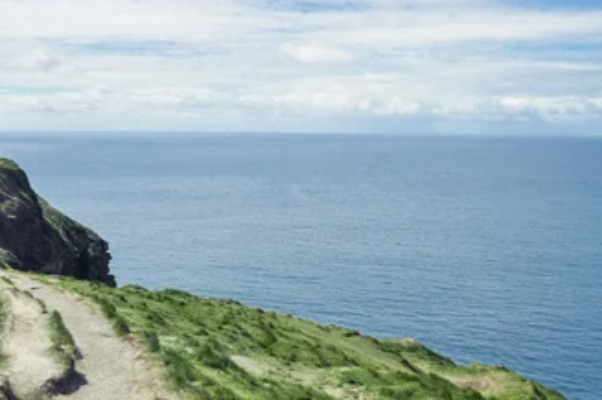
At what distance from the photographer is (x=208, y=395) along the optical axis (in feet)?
84.3

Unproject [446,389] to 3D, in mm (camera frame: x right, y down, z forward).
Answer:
(7240, 9444, 38862)

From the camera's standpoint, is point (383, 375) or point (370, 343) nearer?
point (383, 375)

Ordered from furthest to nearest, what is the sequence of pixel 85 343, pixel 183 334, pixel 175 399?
pixel 183 334 > pixel 85 343 > pixel 175 399

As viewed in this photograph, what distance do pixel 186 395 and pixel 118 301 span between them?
20.5 metres

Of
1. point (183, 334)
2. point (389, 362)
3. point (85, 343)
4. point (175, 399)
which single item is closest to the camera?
point (175, 399)

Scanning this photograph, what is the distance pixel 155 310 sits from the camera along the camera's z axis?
144ft

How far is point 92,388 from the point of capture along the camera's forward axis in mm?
24971

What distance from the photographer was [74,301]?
1528 inches

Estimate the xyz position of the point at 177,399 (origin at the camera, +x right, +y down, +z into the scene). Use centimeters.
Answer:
(-374, 599, 2331)

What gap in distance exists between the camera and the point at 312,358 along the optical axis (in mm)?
41674

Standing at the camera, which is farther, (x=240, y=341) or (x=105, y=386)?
(x=240, y=341)

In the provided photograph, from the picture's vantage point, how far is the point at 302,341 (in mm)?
46357

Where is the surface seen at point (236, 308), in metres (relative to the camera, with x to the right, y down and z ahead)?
(-4.80, 8.02, 56.85)

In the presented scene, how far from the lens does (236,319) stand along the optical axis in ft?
162

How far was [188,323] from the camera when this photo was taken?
4328 centimetres

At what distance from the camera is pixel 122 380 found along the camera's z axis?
2569 centimetres

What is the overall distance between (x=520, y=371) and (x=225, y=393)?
2178 inches

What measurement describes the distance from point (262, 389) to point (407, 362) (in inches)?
874

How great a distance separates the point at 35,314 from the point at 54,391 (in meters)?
10.1

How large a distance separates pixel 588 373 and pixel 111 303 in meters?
53.4

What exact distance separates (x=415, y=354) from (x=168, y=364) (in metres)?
32.0

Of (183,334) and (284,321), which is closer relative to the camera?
(183,334)
